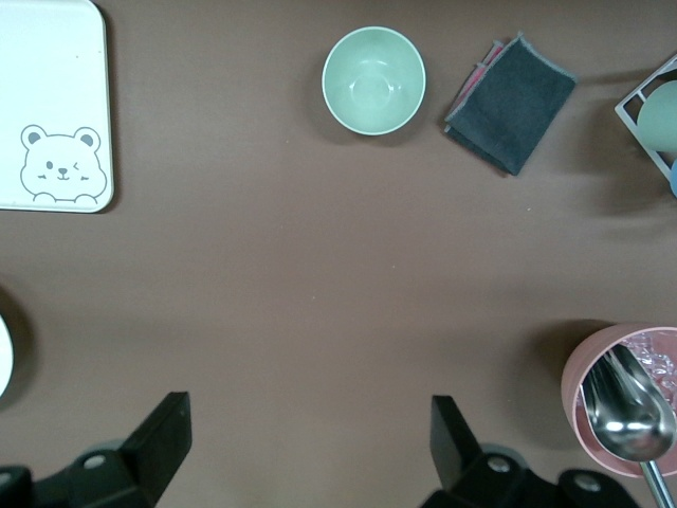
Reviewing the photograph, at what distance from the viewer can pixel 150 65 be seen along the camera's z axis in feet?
1.708

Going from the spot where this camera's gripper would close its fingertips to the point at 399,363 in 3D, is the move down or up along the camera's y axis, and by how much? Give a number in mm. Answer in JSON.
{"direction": "down", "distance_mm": 93}

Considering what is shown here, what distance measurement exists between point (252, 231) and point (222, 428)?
294mm

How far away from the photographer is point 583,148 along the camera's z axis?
0.530m

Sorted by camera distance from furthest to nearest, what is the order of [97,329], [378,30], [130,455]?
[97,329]
[378,30]
[130,455]

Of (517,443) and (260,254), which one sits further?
(517,443)

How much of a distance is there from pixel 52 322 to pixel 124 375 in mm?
125

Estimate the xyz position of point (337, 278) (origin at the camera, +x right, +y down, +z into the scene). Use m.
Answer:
(-0.004, 0.032, 0.561)

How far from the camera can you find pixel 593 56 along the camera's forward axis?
51.2cm

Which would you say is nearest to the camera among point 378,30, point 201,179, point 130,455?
point 130,455

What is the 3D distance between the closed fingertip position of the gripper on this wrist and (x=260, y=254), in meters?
0.410

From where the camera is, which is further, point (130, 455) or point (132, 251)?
point (132, 251)

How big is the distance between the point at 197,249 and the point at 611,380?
571mm

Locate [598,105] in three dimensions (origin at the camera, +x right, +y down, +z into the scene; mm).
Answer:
(331, -193, 521)

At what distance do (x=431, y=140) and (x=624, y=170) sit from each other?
25.9cm

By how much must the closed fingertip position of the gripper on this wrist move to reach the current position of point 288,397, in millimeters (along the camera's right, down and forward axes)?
(-65, 144, 425)

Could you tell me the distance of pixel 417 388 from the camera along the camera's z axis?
0.584 meters

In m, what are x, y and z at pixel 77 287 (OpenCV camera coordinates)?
(-0.368, 0.044, 0.568)

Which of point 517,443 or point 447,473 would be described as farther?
point 517,443

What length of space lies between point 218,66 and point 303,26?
4.66 inches

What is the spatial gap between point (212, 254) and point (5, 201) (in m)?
0.284

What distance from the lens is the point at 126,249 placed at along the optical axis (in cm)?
55.8

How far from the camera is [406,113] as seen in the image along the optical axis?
500mm

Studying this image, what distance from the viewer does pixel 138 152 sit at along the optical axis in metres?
0.538

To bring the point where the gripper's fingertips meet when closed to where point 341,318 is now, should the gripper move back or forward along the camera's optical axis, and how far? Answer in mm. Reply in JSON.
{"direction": "forward", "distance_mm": 406}

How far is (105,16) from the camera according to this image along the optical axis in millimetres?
512

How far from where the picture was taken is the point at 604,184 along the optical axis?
0.537 meters
